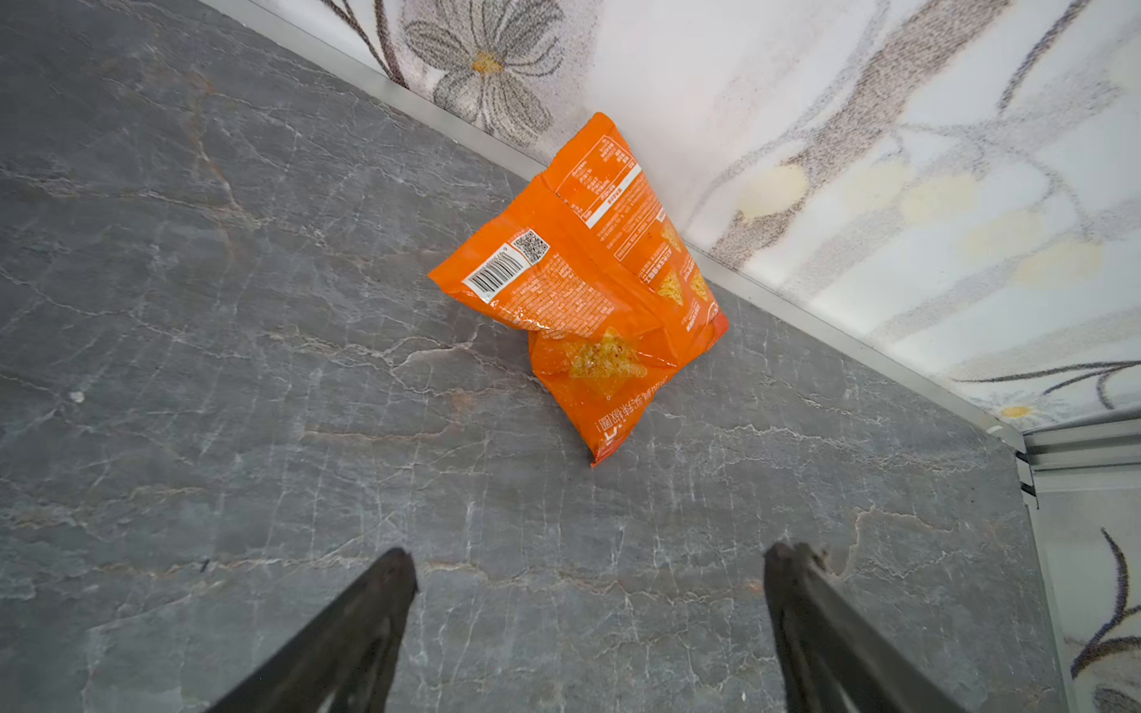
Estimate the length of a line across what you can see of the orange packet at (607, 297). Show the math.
Actual span ≈ 12.3 cm
Edge pixels: (519, 196), (674, 373)
Span in pixels = √((674 - 519)² + (373 - 196)²) = 235 px
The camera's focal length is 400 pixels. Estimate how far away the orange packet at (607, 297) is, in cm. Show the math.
Depth = focal length · actual span / span in pixels = 400 · 12.3 / 235 = 20.9 cm
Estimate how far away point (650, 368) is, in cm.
21.8
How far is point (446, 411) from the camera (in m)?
0.20
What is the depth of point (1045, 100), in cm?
19.8
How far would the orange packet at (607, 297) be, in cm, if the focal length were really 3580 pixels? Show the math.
Depth = focal length · actual span / span in pixels = 3580 · 12.3 / 235 = 187.4 cm
